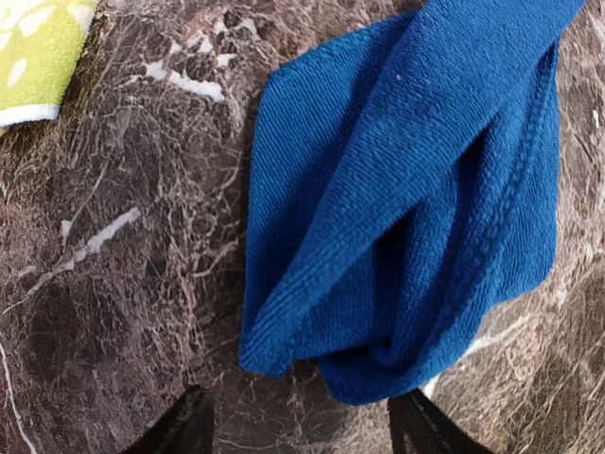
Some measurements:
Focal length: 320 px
Prompt: Rotate the picture 90 degrees clockwise: which edge, bottom or top, is the yellow-green patterned towel at pixel column 43, row 32 now closer to?
Response: top

Prompt: If the yellow-green patterned towel at pixel column 43, row 32 were knocked straight sideways toward the farther of the photo's left and right edges, which edge would it head for, left or right?
Response: right

